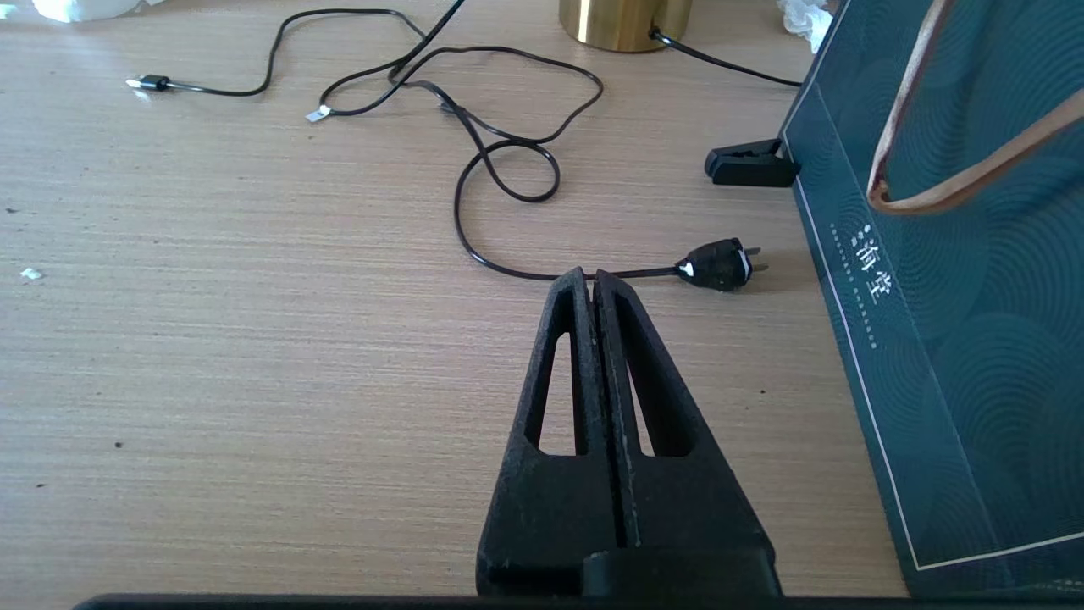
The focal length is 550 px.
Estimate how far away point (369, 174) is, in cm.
41.3
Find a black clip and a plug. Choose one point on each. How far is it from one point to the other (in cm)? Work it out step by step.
Black clip: at (739, 166), depth ≈ 42.2 cm
Plug: at (716, 268), depth ≈ 36.7 cm
Offset in the image plane ≈ 9.0 cm
Depth offset = 42.2 - 36.7 = 5.5 cm
Straight-line distance = √(offset in the image plane² + depth offset²) = √(9.0² + 5.5²) = 10.5 cm
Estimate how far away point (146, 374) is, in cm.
31.4
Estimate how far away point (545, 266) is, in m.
0.38
